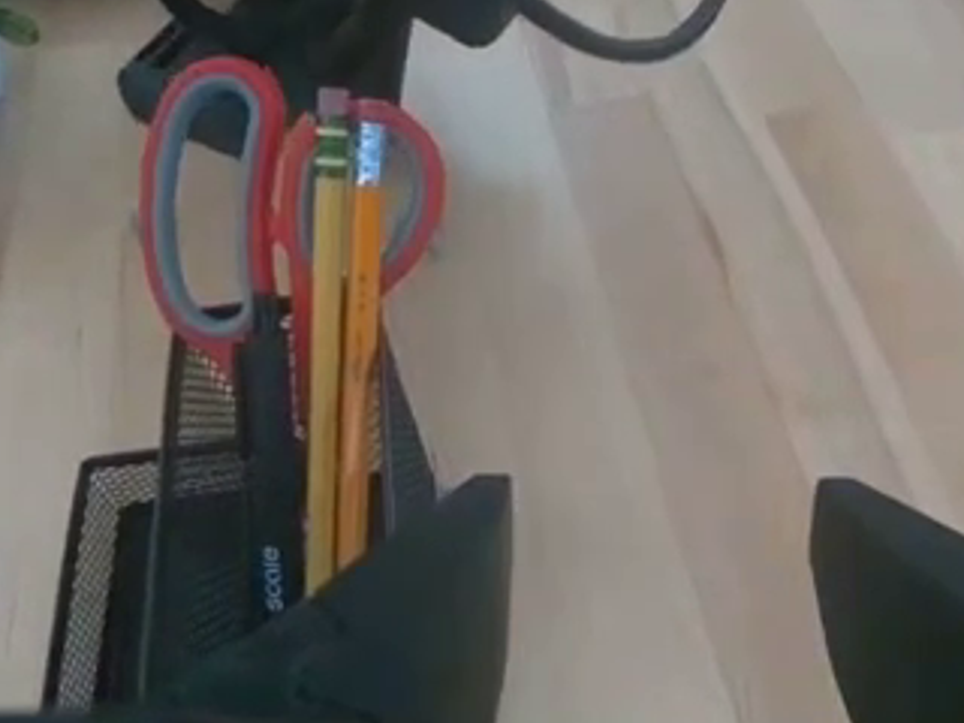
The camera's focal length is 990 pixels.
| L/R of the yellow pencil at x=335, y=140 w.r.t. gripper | left |
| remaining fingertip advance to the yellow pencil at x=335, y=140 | 142 mm |
